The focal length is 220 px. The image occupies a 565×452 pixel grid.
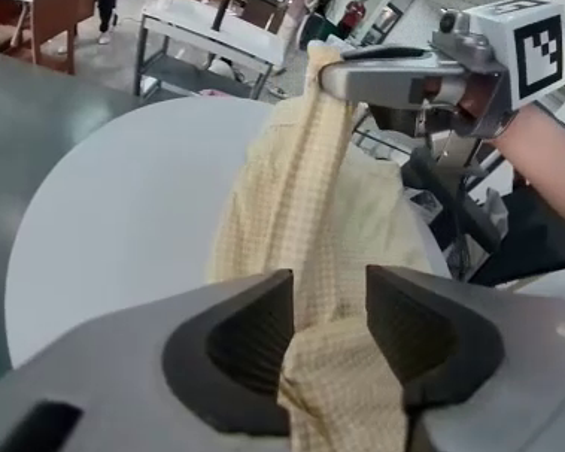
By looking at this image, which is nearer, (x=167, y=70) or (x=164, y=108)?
(x=164, y=108)

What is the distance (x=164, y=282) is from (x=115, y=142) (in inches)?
5.57

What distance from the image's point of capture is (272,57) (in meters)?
0.906

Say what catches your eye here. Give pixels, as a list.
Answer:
- fabric (285, 185)

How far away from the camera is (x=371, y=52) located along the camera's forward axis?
0.464 ft

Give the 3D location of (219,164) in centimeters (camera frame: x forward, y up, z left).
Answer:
(23.0, 6.1, 6.7)

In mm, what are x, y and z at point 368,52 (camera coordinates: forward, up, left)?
(141, 143, -70)

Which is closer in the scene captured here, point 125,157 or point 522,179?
point 125,157

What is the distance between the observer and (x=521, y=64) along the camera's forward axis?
6.6cm

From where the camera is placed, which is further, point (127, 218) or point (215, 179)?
point (215, 179)

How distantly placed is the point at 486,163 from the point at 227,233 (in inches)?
41.76

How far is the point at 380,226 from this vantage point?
0.906 ft

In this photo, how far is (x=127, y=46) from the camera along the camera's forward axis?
57.73 inches

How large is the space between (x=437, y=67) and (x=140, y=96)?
1469 mm

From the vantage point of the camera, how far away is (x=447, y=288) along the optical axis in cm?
7.8

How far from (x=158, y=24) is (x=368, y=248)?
1201mm

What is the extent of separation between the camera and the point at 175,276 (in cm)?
16.7

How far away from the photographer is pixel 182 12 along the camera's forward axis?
29.34 inches
